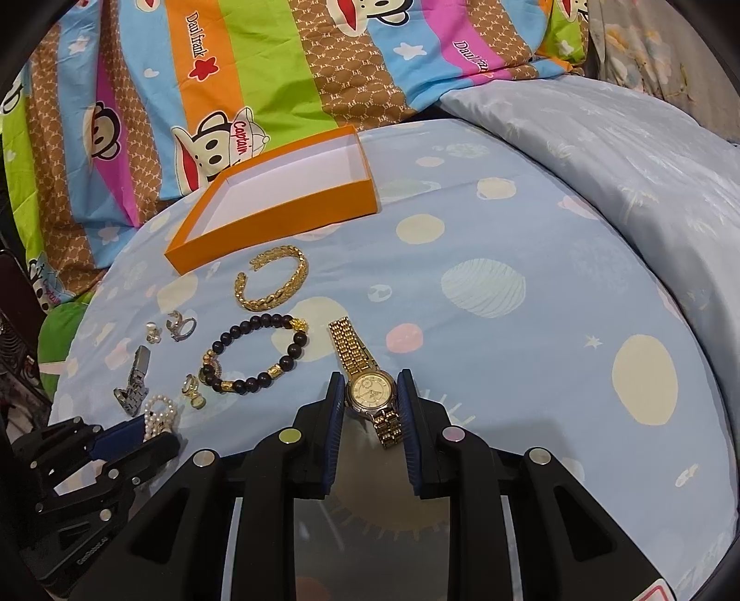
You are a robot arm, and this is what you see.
Looking through the camera, point (405, 405) is about 9.7 centimetres away.
The depth of point (174, 126) exceeds that of point (561, 395) by 27.8 centimetres.
Point (548, 240) has a depth from the camera of 16.8 centimetres.
